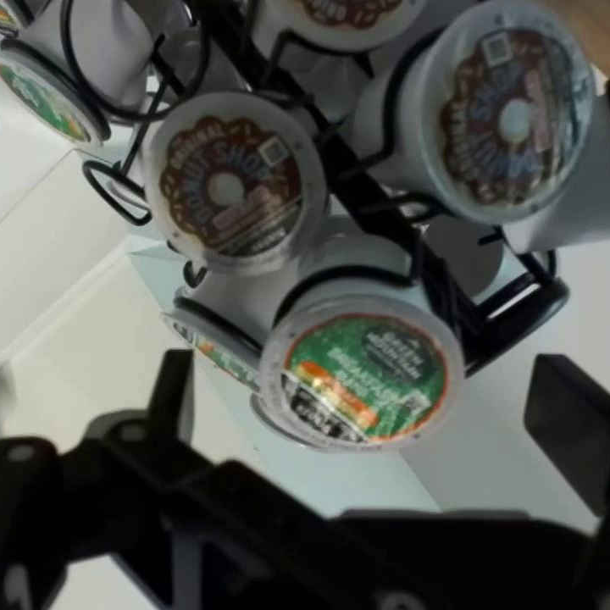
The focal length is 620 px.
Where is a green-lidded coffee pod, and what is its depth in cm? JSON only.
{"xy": [367, 380], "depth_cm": 15.2}
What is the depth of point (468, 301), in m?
0.197
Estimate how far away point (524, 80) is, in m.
0.144
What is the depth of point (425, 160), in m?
0.145
